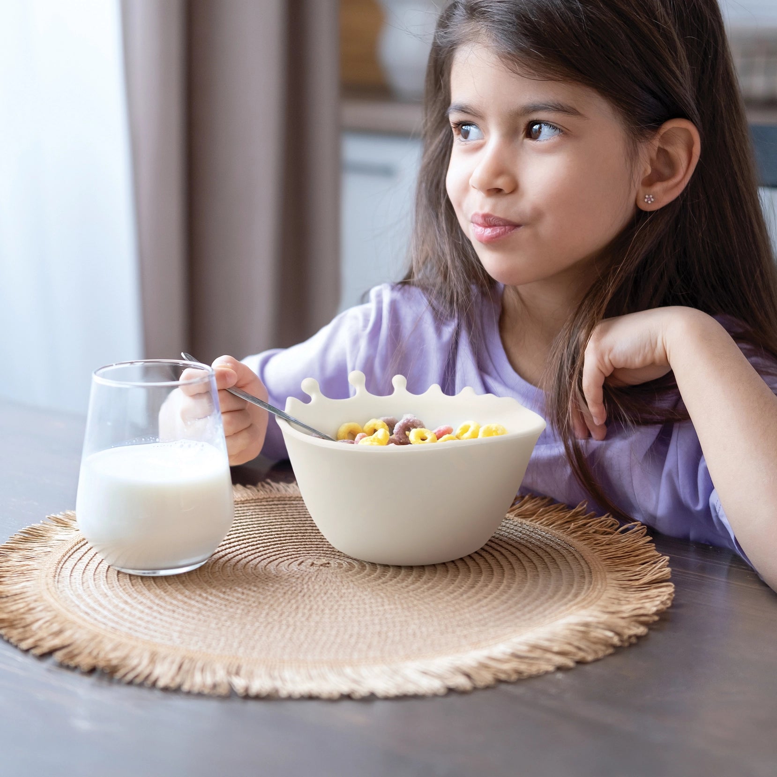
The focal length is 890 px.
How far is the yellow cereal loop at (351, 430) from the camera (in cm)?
81.3
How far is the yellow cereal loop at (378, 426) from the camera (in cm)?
80.7
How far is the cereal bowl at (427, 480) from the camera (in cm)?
69.6
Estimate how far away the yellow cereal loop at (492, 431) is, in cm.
75.2
